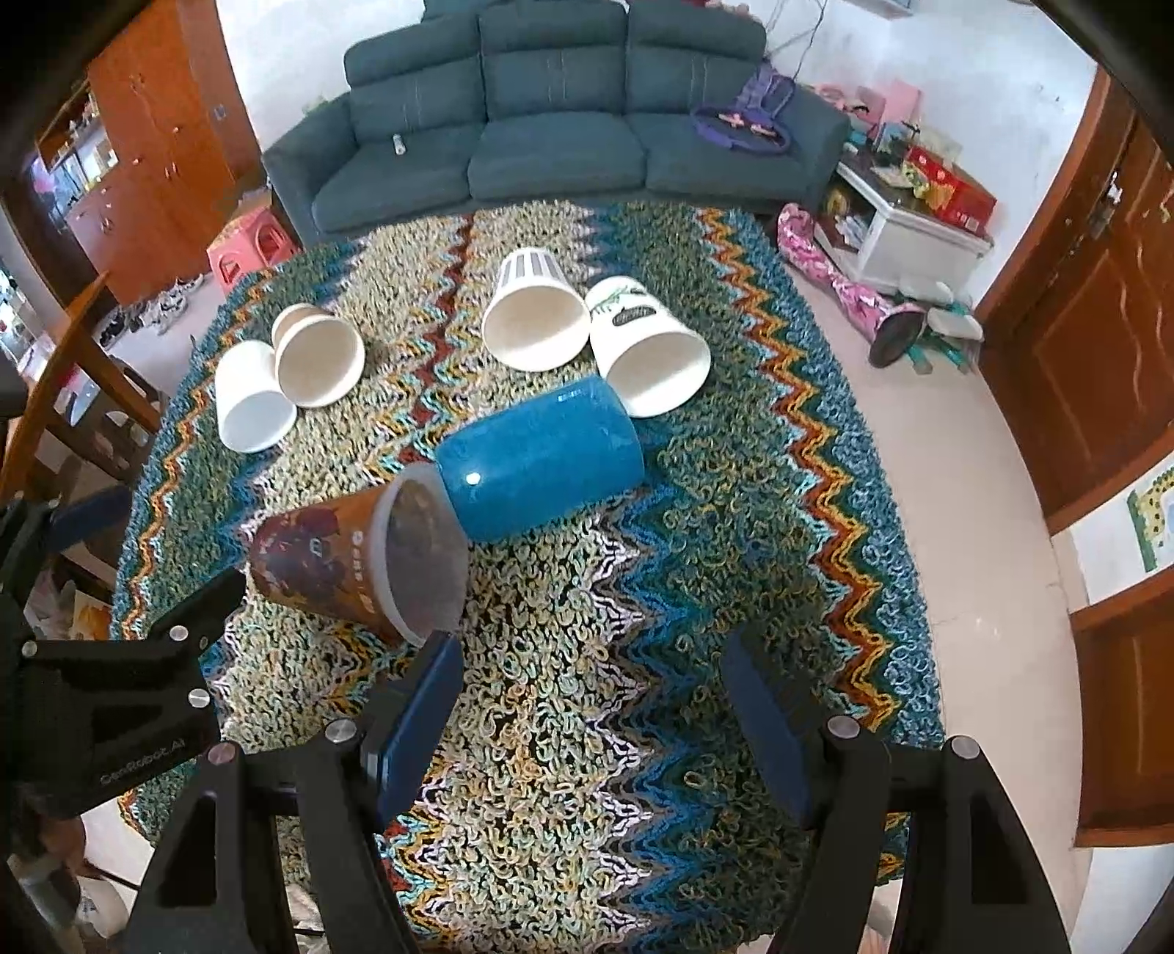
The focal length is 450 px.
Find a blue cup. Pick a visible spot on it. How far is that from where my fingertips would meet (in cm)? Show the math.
Where the fingertips would meet: at (598, 643), depth ≈ 12.9 cm
Blue cup: at (560, 452), depth ≈ 22.0 cm
Forward = object depth − fingertip depth = 22.0 − 12.9 = 9.1 cm
Right of the fingertips ≈ -1.8 cm
Down from the fingertips ≈ -6.9 cm
Total distance = √(forward² + right² + down²) = √(9.1² + (-1.8)² + (-6.9)²) = 11.6 cm
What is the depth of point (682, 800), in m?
0.200
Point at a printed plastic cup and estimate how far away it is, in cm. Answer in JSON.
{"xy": [536, 326], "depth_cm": 28.3}
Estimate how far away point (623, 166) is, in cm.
107.9
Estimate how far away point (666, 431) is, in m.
0.290
